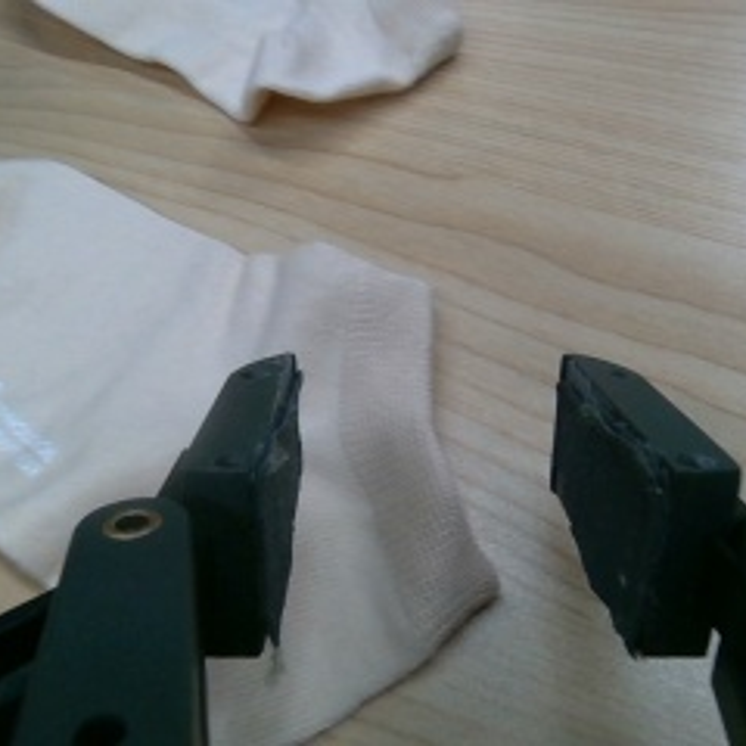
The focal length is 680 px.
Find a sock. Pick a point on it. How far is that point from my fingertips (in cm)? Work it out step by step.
Where the fingertips would meet: at (428, 411), depth ~ 11.2 cm
Sock: at (20, 327), depth ~ 16.2 cm
Ahead = object depth - fingertip depth = 16.2 - 11.2 = 5.0 cm
Right of the fingertips ~ -9.4 cm
Down from the fingertips ~ -1.7 cm
Total distance = sqrt(ahead**2 + right**2 + down**2) = sqrt(5.0**2 + (-9.4)**2 + (-1.7)**2) = 10.8 cm
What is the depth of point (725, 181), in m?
0.152
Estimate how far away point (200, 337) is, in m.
0.151
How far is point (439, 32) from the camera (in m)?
0.182
